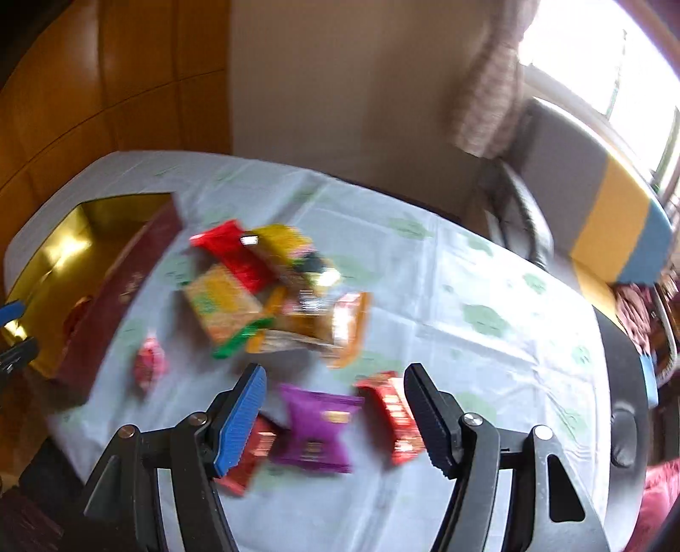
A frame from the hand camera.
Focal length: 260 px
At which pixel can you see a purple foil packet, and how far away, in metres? (317, 429), 0.161 meters
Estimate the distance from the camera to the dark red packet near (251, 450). I'd estimate 0.155 meters.
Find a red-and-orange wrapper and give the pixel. (395, 421)
